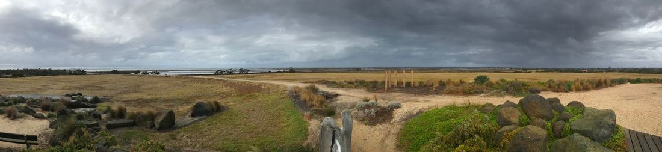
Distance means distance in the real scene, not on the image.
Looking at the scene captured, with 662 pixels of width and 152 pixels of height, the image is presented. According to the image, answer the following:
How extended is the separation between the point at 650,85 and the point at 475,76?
27.6m

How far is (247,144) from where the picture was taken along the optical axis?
13773 mm

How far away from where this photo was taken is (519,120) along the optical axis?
9.47 metres

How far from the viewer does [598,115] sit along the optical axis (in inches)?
325

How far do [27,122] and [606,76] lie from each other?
53060 millimetres

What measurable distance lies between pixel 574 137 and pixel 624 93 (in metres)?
13.8

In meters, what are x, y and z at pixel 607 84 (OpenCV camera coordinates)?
(16.72, 0.51, 20.05)

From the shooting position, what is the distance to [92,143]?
1169 centimetres

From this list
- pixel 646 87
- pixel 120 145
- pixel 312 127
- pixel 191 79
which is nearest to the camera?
pixel 120 145

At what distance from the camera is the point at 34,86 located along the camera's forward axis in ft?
116

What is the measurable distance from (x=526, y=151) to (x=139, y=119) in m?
16.8

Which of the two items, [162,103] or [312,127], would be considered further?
[162,103]

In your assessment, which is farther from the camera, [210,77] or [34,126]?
[210,77]

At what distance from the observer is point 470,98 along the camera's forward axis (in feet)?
57.3

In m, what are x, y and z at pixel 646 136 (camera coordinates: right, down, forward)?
(7.64, 1.47, 8.02)

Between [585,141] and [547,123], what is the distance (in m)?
2.75

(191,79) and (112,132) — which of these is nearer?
(112,132)

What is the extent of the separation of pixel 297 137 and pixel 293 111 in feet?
13.8

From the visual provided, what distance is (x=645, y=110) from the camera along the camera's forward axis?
38.5ft

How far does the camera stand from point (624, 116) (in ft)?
36.3

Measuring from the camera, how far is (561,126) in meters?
8.51

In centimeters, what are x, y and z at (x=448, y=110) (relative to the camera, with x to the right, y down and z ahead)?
(425, 124, 1196)

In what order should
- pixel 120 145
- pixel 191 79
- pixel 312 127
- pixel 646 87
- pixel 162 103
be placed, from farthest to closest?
pixel 191 79 > pixel 162 103 > pixel 646 87 > pixel 312 127 > pixel 120 145
